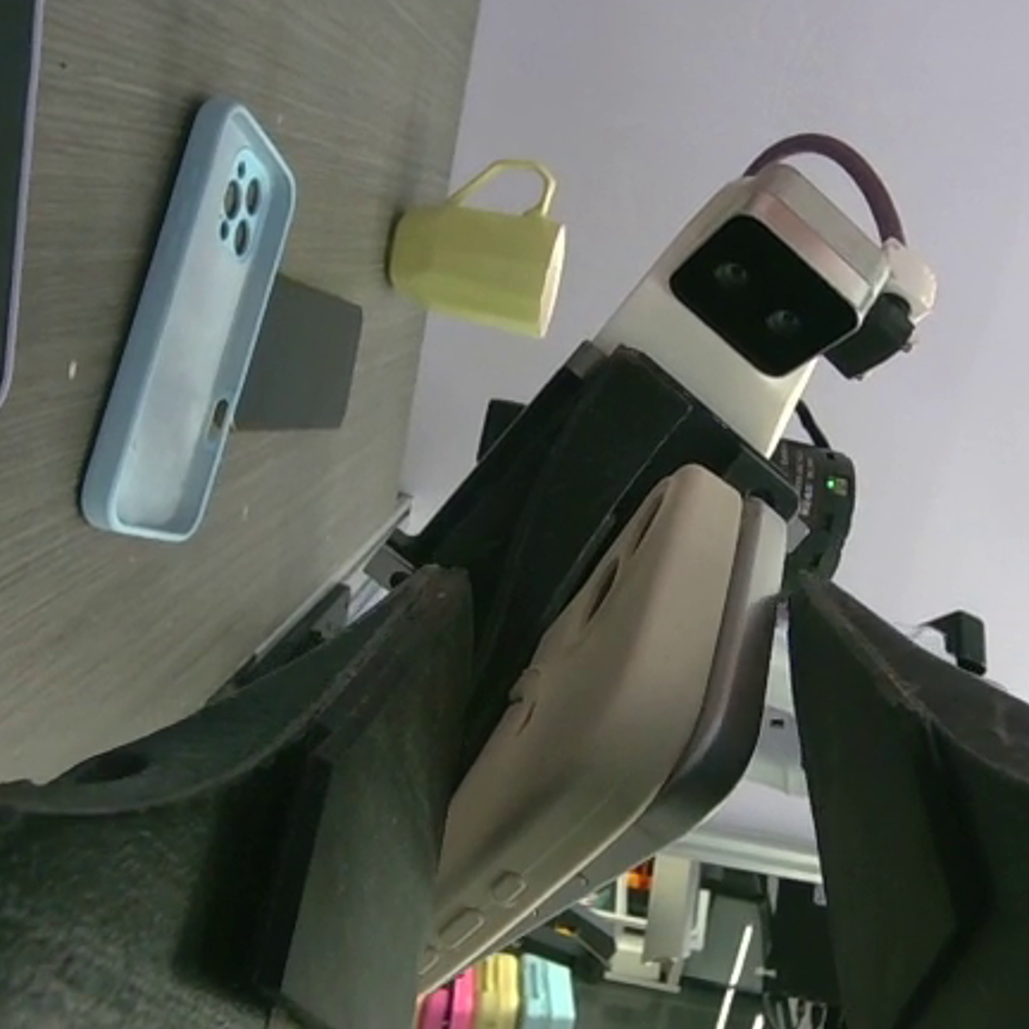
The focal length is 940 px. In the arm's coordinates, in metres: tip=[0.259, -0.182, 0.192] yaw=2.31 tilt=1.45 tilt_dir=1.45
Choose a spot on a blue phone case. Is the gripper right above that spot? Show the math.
Blue phone case: pixel (182, 370)
Spot straight below the gripper: (626, 579)
Offset right in the picture ≈ -0.012 m
Offset up in the picture ≈ -0.226 m (as if seen from straight overhead; perspective puts the point's pixel above the landing spot)
Picture right, in the arm's axes = (cos(yaw), sin(yaw)) = (cos(2.31), sin(2.31)) = (-0.674, 0.739)
Picture up, in the arm's axes = (-sin(yaw), cos(yaw)) = (-0.739, -0.674)
Move = offset right · picture right + offset up · picture up = -0.012 · (-0.674, 0.739) + (-0.226) · (-0.739, -0.674) = (0.175, 0.143) m
Goal = tip + move = (0.259, -0.182) + (0.175, 0.143) = (0.434, -0.039) m
Length of the move = √(0.175² + 0.143²) = 0.226 m
Lined up (within 0.02 m)? 0.226 ≥ 0.02, so no
